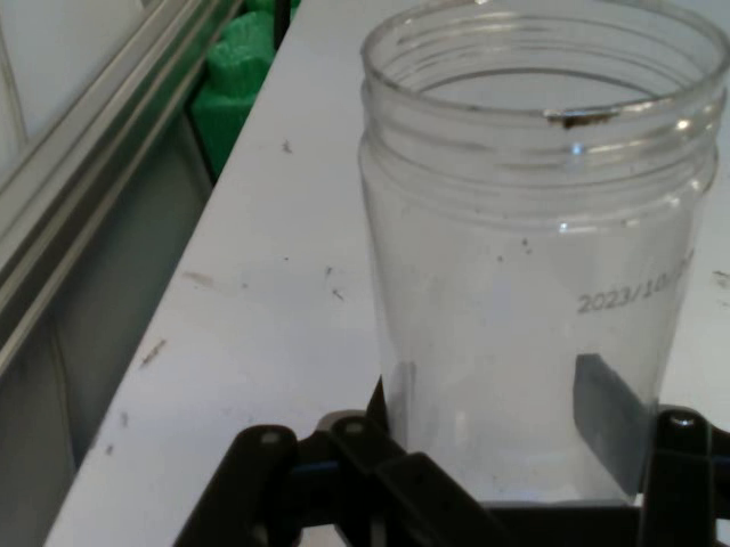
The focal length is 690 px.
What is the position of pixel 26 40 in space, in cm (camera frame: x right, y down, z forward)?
(-28.0, -19.4, 57.7)

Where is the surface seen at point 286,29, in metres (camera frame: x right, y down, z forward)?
(-0.077, -0.242, 0.682)

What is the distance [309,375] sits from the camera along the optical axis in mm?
325

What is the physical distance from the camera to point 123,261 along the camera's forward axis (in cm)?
72.4

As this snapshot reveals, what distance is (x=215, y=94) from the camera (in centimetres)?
73.4

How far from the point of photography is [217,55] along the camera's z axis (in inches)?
28.49

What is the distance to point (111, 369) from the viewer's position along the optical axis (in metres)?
0.70

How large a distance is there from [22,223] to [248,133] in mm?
166

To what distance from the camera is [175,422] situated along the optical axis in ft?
1.04

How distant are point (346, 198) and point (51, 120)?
30.6 centimetres

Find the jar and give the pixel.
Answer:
(526, 263)

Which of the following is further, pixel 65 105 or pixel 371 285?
pixel 65 105

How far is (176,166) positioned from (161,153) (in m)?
0.04

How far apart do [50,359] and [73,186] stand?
6.81 inches

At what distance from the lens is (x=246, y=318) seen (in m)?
0.36

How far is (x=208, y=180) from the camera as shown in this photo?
92.7 centimetres

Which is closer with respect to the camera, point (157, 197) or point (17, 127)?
point (17, 127)

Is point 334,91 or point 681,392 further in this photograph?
point 334,91
